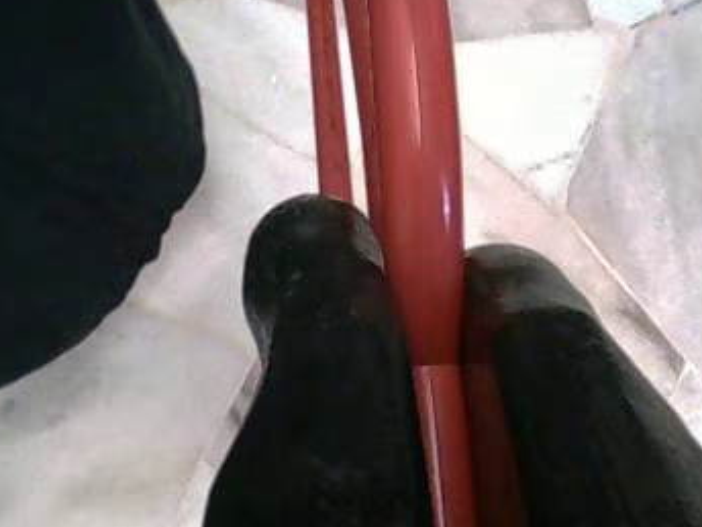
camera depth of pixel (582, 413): 2.5 inches
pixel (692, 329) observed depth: 26.2 inches
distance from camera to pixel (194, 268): 27.3 inches
